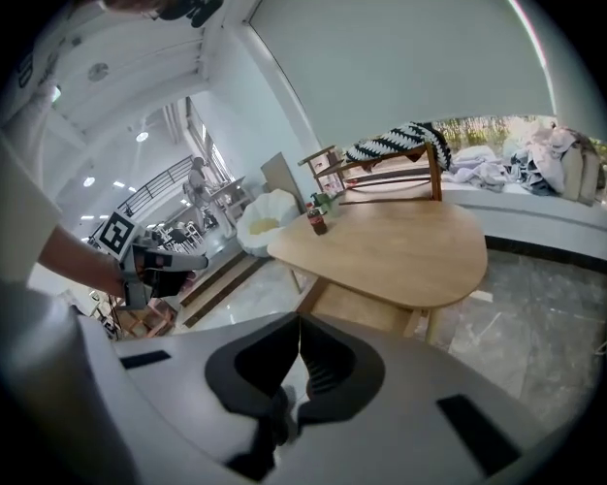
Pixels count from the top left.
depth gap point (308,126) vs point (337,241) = 579 mm
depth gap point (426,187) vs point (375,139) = 104 mm
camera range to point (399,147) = 455 mm
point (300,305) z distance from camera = 485 mm
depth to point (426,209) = 477 mm
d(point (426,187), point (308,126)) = 1137 mm
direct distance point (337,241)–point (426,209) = 385 mm
